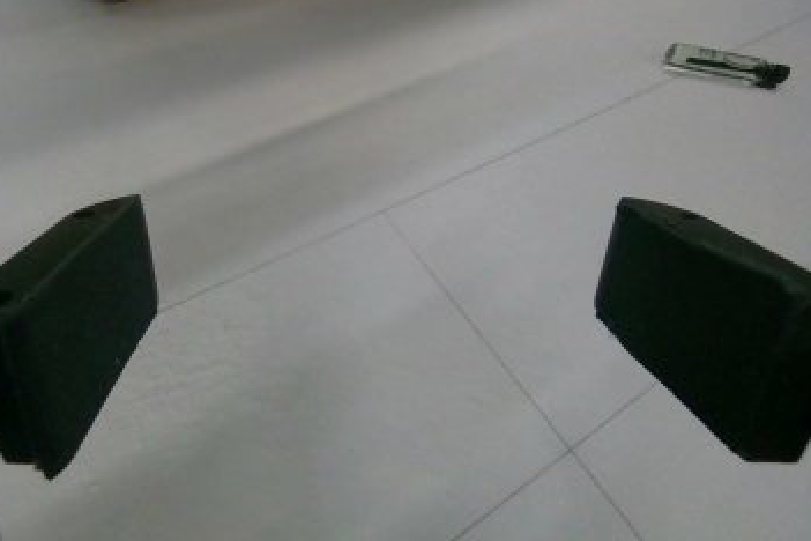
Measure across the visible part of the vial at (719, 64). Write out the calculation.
Actual size ≈ 5.3 cm
Endpoints: (667, 54), (787, 78)
Size in the image = √((787 − 667)² + (78 − 54)²) = 122 px
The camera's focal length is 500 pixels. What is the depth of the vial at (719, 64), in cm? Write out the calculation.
Depth = focal length × actual size / size in the image = 500 × 5.3 / 122 = 21.7 cm
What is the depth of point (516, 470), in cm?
13.2
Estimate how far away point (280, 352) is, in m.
0.14
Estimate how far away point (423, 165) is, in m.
0.19
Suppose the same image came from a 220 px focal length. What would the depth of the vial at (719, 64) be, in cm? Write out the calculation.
Depth = focal length × actual size / size in the image = 220 × 5.3 / 122 = 9.6 cm
